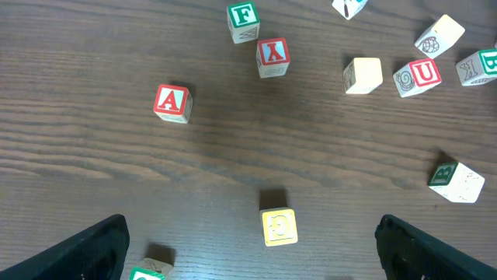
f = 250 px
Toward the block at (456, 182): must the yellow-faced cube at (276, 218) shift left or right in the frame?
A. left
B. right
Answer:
B. right
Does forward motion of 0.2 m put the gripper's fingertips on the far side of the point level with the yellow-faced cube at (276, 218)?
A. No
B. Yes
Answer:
B. Yes
